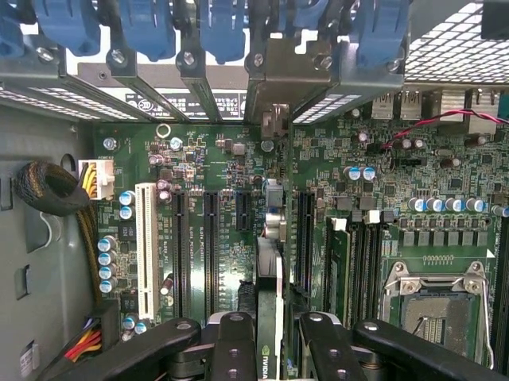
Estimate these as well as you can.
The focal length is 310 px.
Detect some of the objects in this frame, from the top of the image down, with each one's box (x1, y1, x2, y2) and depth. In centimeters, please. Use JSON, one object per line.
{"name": "red and black wire", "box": [382, 109, 509, 149], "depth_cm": 15.4}
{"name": "green computer motherboard", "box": [95, 118, 509, 364], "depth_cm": 20.8}
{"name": "black braided cable bundle", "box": [14, 161, 101, 302], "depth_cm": 14.2}

